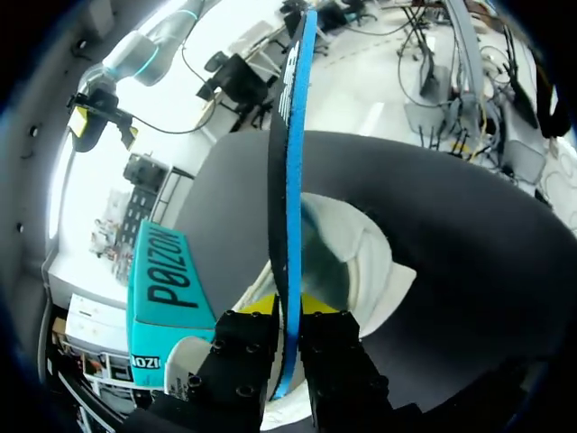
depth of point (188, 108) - 214 cm.
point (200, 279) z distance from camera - 40 cm.
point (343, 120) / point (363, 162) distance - 141 cm.
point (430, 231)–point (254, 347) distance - 17 cm.
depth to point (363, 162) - 22 cm.
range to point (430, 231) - 14 cm.
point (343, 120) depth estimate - 136 cm.
